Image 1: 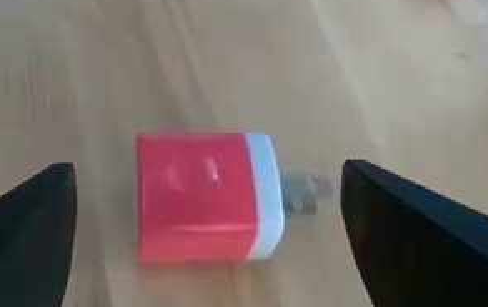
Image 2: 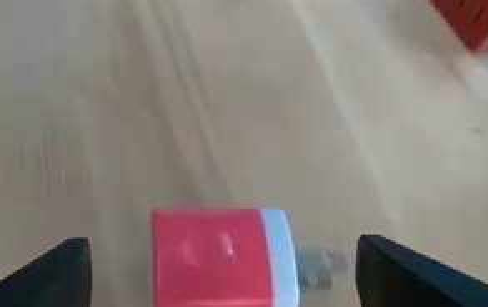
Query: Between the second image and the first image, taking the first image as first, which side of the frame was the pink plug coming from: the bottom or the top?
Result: The top
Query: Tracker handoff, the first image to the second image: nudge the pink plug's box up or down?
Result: Down
